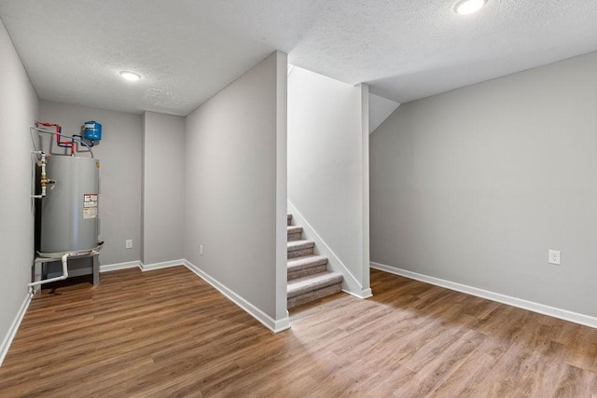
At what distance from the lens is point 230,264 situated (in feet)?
9.67

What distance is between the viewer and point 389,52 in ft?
7.64

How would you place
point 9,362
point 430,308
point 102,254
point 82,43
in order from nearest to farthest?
point 9,362
point 82,43
point 430,308
point 102,254

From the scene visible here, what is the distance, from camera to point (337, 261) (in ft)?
10.7

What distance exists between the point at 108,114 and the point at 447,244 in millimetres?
4811

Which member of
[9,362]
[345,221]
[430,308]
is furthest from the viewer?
[345,221]

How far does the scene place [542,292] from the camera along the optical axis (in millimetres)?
2576

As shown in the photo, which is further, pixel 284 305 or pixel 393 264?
pixel 393 264

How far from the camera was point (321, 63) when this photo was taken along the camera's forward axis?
2.54 meters

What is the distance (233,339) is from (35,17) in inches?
104

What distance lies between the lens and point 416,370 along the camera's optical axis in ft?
5.75

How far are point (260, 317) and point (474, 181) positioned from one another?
2.66 m

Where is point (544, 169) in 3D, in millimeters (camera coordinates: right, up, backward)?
(2269, 276, -2545)

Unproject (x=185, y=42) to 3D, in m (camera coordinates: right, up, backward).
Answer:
(-0.89, 1.23, -2.16)

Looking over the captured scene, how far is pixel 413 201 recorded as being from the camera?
3625 millimetres

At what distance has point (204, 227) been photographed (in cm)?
358

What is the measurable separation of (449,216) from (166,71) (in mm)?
3437

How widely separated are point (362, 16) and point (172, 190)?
3480 millimetres

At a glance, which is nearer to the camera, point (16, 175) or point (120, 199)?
point (16, 175)

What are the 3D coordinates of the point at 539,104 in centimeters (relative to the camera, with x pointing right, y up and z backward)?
(226, 88, -258)

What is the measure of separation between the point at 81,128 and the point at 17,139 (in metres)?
1.62

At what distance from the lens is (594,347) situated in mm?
1998
